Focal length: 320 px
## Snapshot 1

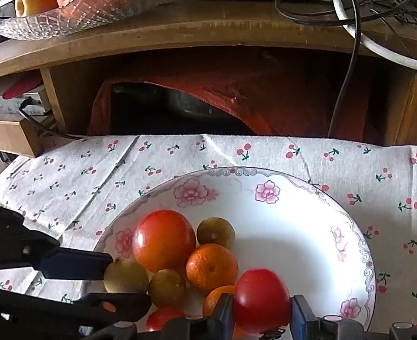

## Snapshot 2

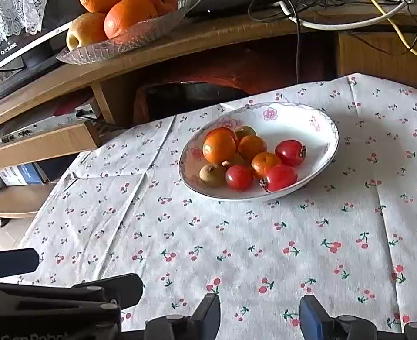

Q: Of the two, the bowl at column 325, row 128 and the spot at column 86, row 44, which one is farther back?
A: That would be the spot at column 86, row 44.
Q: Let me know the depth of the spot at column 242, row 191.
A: 343 millimetres from the camera.
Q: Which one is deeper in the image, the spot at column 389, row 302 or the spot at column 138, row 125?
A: That would be the spot at column 138, row 125.
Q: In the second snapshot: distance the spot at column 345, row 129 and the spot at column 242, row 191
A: About 162 millimetres.
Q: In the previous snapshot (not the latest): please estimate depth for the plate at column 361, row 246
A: The depth is 177 millimetres.
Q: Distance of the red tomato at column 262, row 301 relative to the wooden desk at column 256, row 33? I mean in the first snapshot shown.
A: Estimated: 206 millimetres.
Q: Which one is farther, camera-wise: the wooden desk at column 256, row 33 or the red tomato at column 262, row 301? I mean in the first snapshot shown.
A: That would be the wooden desk.
